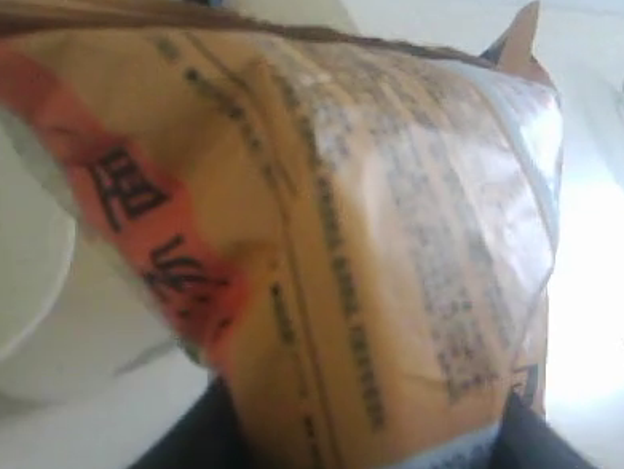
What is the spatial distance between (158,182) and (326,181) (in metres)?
0.020

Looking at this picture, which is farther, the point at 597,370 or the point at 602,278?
the point at 602,278

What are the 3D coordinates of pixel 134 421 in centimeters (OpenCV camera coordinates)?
(-8.2, 8.7, 37.2)

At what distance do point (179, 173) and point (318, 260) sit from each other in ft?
0.061

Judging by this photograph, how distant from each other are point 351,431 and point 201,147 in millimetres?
34

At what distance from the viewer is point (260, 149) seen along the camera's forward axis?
0.275 ft

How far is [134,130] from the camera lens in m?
0.087

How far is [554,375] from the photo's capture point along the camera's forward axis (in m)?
0.618

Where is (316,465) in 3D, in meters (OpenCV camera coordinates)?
(0.001, 0.025, 0.086)

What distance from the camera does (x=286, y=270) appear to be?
8.3 centimetres

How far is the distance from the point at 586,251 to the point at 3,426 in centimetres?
59.7

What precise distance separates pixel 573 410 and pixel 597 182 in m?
0.361

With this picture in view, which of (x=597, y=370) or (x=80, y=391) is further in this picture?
(x=597, y=370)

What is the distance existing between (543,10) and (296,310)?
1055mm

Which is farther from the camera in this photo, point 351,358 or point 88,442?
point 88,442

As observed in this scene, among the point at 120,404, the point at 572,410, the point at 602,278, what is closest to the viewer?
the point at 120,404

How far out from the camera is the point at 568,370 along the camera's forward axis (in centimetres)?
63.5

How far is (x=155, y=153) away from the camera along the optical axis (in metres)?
0.088

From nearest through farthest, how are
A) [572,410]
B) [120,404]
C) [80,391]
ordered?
[80,391] → [120,404] → [572,410]

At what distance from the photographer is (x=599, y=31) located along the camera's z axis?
1169mm

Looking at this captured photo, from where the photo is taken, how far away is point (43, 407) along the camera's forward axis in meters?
0.350

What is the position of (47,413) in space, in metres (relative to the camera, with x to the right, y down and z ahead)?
(-0.114, 0.078, 0.349)

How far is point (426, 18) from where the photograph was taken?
784mm
